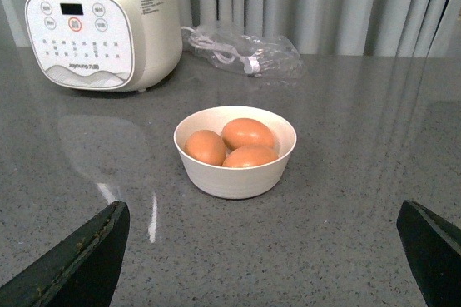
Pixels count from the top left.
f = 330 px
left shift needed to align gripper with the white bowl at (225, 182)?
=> Yes.
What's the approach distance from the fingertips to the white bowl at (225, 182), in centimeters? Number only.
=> 15.6
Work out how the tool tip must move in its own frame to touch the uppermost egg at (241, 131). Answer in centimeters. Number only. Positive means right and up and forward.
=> (0.3, -10.1, 22.8)
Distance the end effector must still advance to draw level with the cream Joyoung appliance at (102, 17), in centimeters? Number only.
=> 37.6
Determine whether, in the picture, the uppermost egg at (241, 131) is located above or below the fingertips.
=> Above.
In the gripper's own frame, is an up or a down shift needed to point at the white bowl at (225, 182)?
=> down
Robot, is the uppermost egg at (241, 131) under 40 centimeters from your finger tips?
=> Yes.
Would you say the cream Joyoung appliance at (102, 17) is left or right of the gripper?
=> left
